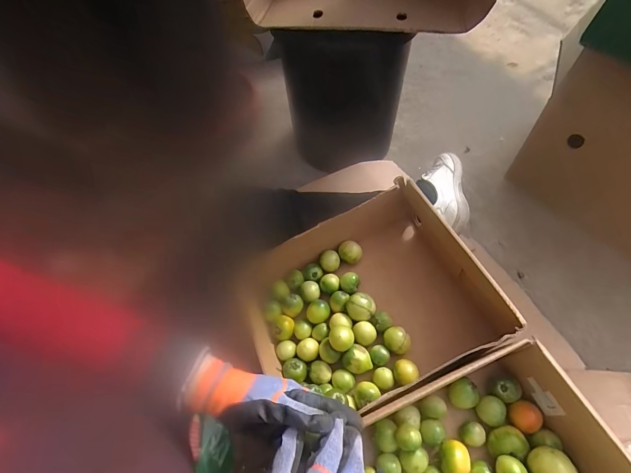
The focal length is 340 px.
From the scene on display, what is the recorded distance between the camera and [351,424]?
0.372 metres

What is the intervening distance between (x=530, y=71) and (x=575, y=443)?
107.5 centimetres

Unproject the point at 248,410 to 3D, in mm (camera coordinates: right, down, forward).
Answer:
(-66, 172, 338)

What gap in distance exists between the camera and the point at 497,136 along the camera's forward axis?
0.916 meters

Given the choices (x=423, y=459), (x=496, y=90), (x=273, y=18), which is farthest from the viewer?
(x=496, y=90)

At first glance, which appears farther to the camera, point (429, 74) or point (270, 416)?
point (429, 74)

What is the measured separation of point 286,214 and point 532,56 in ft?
3.460

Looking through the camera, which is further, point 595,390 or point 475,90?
point 475,90

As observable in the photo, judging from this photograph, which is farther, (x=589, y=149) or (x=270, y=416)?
(x=589, y=149)

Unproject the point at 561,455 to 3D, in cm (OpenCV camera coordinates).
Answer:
(28.7, 25.7, 40.0)

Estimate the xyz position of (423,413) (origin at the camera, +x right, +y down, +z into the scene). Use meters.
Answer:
(0.148, 0.243, 0.469)

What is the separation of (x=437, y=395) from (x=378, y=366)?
88 millimetres

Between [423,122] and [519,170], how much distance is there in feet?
1.003

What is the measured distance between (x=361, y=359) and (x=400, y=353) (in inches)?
2.41

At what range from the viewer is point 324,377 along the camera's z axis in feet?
1.693

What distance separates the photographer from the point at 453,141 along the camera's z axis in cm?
89.4

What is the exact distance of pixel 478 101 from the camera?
1.019 m

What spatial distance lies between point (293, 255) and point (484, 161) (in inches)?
23.19

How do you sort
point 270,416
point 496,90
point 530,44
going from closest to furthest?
point 270,416 < point 496,90 < point 530,44

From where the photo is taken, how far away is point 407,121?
0.972m

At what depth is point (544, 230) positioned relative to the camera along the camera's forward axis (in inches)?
29.29

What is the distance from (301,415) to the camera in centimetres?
33.3

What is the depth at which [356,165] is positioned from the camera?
773 mm
